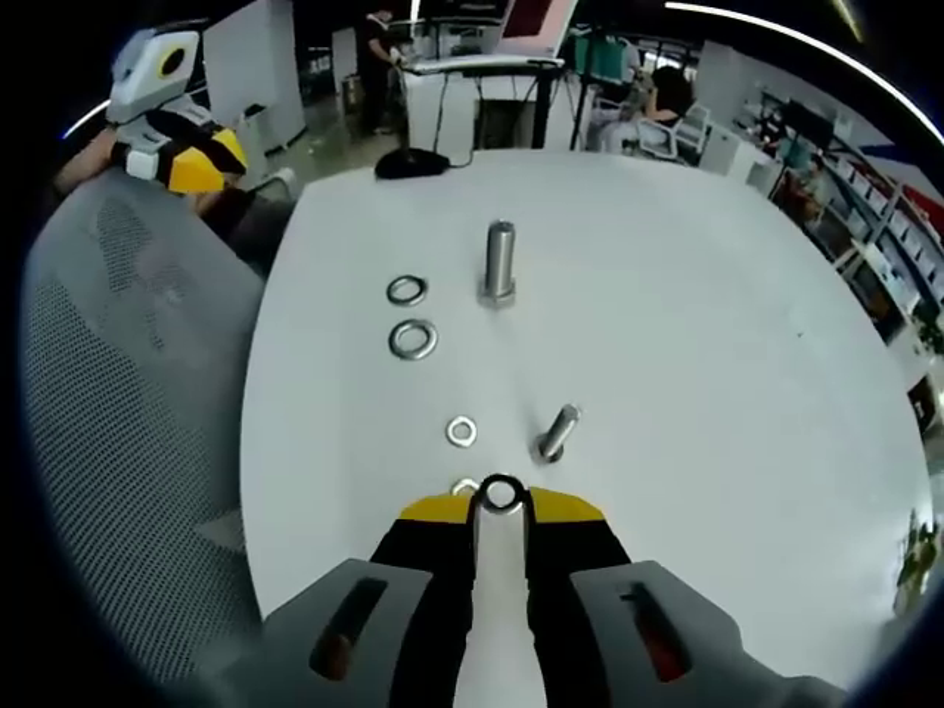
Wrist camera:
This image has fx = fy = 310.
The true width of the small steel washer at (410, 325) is 3.7cm.
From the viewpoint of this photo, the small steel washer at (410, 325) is 23.1cm away.
